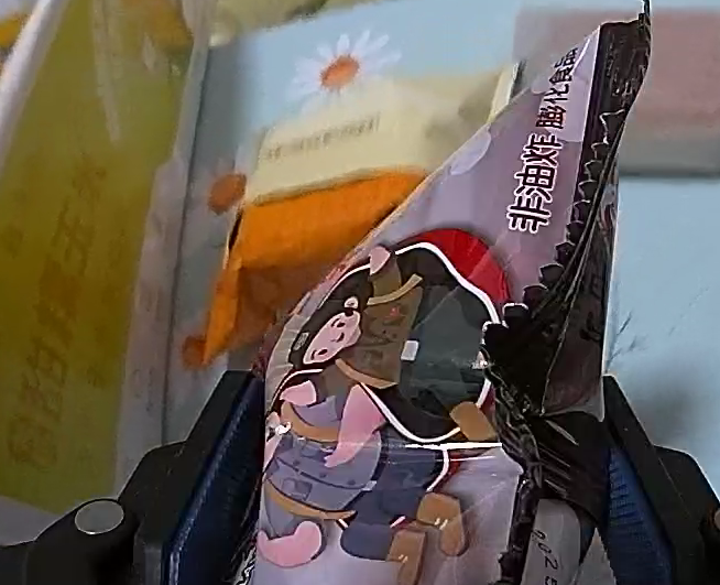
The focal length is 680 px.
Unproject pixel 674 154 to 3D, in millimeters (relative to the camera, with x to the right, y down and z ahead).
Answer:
(106, -45, 209)

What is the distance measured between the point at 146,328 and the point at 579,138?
0.18m

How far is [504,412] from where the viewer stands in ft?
0.27

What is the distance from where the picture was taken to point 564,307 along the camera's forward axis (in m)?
0.09

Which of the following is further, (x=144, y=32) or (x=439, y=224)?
(x=144, y=32)

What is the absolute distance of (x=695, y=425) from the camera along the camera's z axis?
180mm

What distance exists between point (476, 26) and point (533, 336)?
9.03 inches

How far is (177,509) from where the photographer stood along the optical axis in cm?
8.2

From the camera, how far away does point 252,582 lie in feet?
0.27

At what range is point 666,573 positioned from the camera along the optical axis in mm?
69

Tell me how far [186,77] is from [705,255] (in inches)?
9.03

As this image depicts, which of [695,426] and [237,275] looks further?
[237,275]

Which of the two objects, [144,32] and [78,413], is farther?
[144,32]

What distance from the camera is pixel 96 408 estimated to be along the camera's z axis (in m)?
0.20

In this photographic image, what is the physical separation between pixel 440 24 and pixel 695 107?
13.3 centimetres

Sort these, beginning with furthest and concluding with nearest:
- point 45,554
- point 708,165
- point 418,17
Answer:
point 418,17
point 708,165
point 45,554

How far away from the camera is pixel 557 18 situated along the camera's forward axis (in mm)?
228

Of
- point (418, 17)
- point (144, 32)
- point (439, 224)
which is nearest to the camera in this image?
point (439, 224)

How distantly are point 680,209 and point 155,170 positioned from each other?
7.67 inches

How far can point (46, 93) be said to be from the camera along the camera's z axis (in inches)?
7.07

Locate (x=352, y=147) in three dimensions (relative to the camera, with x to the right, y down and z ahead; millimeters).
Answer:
(-2, -42, 195)

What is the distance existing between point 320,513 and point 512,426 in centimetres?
2.6

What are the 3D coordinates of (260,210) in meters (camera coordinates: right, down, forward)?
(-0.031, -0.025, 0.204)
